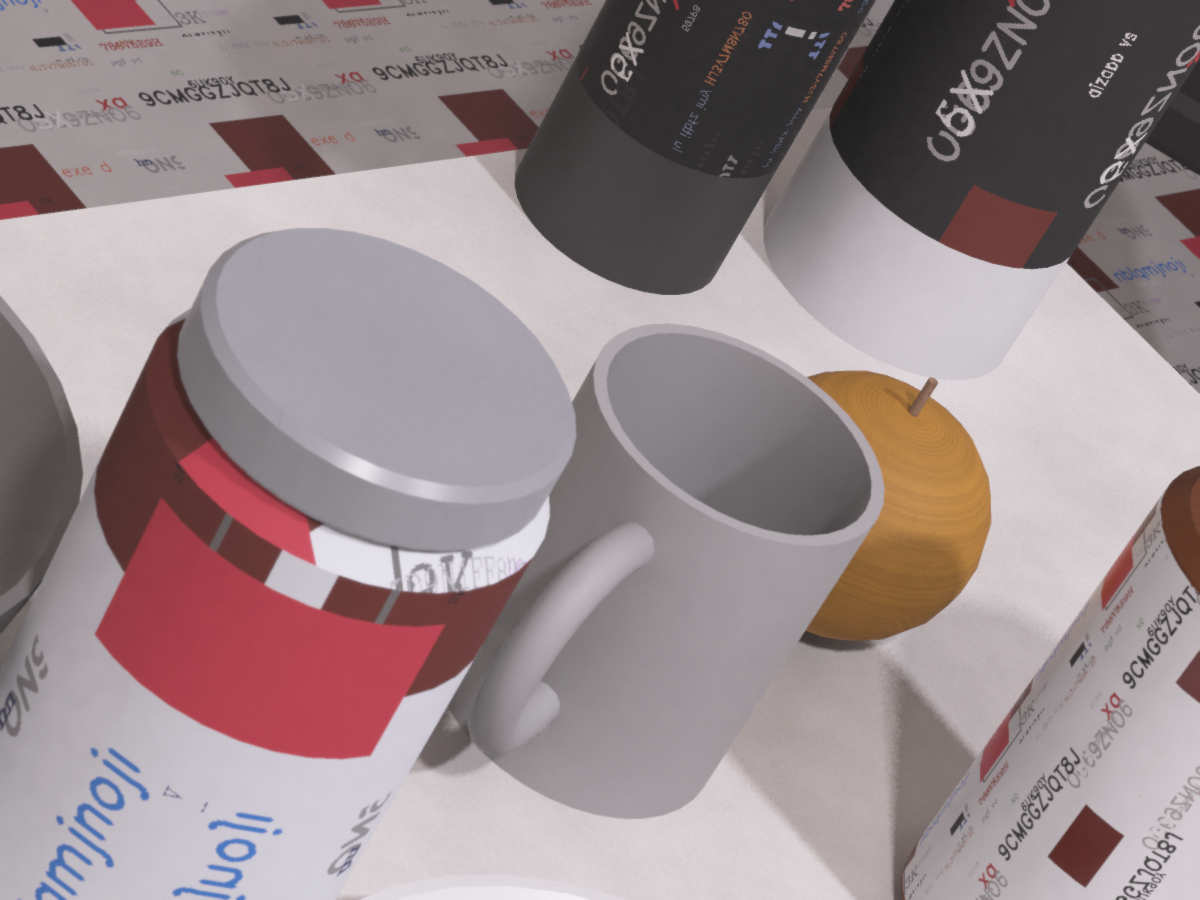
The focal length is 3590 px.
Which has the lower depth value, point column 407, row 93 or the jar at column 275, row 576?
The jar at column 275, row 576.
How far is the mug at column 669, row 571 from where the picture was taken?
28.7in.
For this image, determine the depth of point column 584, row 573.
27.9in.
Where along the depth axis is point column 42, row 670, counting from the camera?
25.0in.
